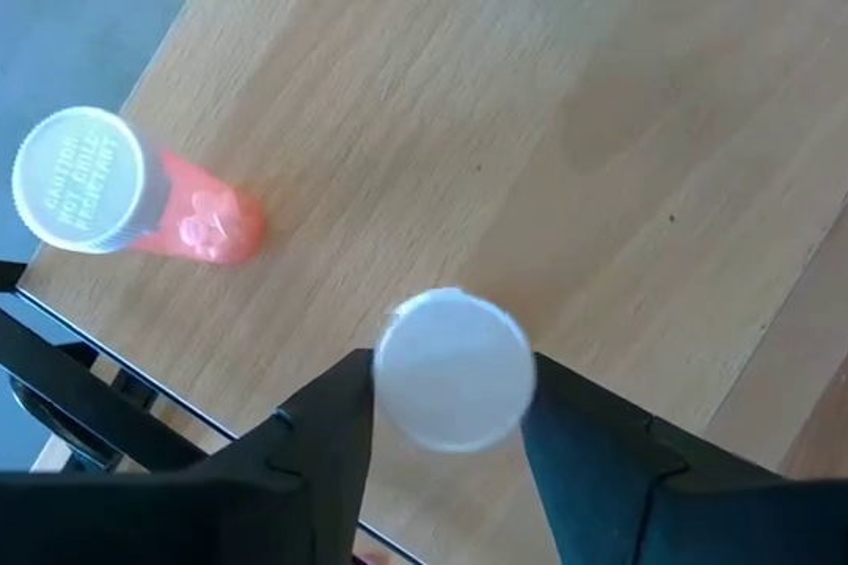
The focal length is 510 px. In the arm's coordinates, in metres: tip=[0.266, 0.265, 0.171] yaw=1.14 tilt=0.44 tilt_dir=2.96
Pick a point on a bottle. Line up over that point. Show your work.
Bottle: at (113, 195)
Where the gripper would land: (455, 375)
Offset right in the picture ≈ -0.060 m
Offset up in the picture ≈ 0.034 m
Picture right, in the arm's axes = (cos(yaw), sin(yaw)) = (cos(1.14), sin(1.14)) = (0.418, 0.909)
Picture up, in the arm's axes = (-sin(yaw), cos(yaw)) = (-0.909, 0.418)
Move = offset right * picture right + offset up * picture up = -0.060 * (0.418, 0.909) + 0.034 * (-0.909, 0.418) = (-0.056, -0.040) m
New position = tip + move = (0.266, 0.265) + (-0.056, -0.040) = (0.210, 0.225) m
Length of the move = sqrt((-0.056)^2 + (-0.040)^2) = 0.069 m
Already lined up (within 0.02 m)? 0.069 >= 0.02, so no
